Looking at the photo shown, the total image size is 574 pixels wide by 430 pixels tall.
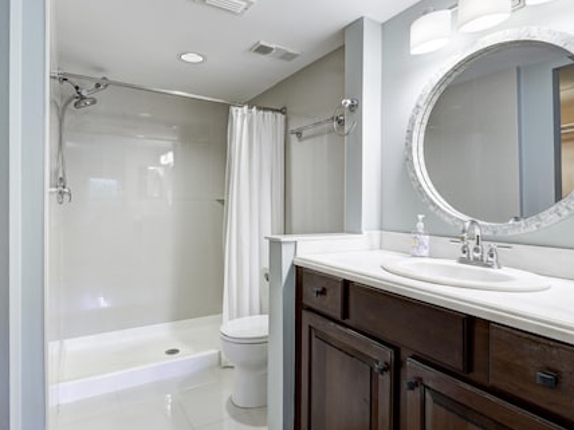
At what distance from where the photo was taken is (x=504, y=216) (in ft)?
4.50

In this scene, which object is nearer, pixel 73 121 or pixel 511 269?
pixel 511 269

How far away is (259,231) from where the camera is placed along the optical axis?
8.55 feet

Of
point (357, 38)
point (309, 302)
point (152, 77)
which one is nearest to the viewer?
point (309, 302)

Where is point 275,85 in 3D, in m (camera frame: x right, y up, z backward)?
(-0.11, 1.10, -2.80)

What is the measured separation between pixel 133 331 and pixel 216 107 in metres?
2.16

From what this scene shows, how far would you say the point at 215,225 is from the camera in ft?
10.6

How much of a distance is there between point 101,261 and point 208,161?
1284mm

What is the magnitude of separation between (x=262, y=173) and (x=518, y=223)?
1.72 metres

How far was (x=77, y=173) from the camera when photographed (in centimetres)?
261

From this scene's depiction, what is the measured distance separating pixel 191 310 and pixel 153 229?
32.7 inches

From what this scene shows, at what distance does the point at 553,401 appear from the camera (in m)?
0.75

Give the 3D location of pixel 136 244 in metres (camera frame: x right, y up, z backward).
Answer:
(-1.33, -0.26, -2.88)

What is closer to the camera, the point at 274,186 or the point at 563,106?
the point at 563,106

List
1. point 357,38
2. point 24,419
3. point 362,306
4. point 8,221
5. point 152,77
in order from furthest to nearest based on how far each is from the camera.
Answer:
1. point 152,77
2. point 357,38
3. point 362,306
4. point 24,419
5. point 8,221

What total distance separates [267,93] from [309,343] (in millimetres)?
2210

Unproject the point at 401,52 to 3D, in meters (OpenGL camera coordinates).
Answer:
(0.59, 0.85, -1.77)

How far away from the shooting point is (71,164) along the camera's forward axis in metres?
2.59

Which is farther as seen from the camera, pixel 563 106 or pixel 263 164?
pixel 263 164

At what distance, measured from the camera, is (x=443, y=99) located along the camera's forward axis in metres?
1.60

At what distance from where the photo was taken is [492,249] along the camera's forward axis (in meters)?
1.32

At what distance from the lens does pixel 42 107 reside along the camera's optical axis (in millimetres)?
857

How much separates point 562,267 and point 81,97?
9.46 feet
